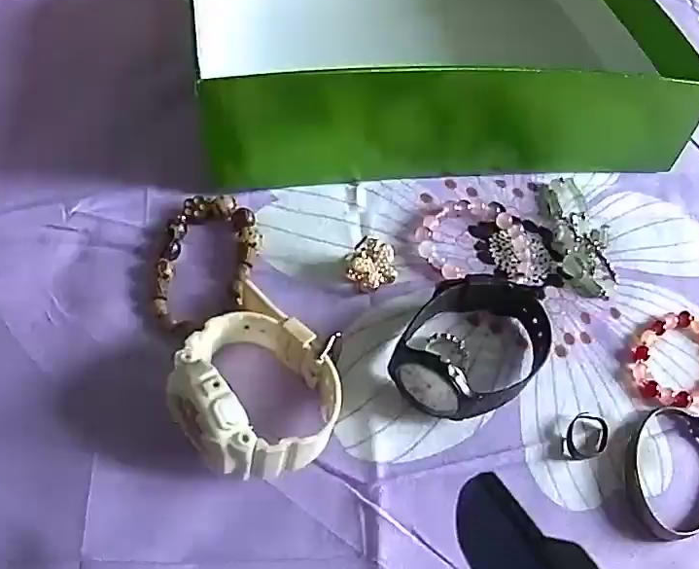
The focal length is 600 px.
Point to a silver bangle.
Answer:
(679, 473)

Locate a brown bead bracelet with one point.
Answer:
[197,265]

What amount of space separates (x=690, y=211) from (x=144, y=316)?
31.2cm

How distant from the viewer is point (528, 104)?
0.869 ft

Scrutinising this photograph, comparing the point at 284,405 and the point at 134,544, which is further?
the point at 284,405

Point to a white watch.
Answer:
(258,394)

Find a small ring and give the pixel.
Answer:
(584, 436)

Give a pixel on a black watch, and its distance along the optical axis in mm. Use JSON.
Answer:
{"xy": [466, 346], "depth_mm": 259}

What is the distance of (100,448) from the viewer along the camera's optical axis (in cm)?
21.5

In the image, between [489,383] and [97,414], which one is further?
[489,383]

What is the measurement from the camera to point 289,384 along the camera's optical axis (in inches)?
9.45

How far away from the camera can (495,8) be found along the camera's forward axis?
39.6cm

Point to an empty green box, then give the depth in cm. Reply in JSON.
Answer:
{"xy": [441, 133], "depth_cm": 27.6}

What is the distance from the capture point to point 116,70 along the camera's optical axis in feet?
1.078

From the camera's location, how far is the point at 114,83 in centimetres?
32.2

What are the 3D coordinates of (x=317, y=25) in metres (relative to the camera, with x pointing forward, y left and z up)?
(0.362, 0.014, 0.167)

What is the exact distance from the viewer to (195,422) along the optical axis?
0.646 feet

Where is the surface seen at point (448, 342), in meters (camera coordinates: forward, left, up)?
(0.258, -0.044, -0.025)

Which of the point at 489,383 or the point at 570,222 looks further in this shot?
the point at 570,222

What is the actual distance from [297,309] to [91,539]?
128 mm

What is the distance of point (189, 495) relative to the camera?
0.212 meters

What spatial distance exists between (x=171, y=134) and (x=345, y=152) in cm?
9.9

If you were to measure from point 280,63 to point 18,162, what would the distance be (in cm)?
16.2
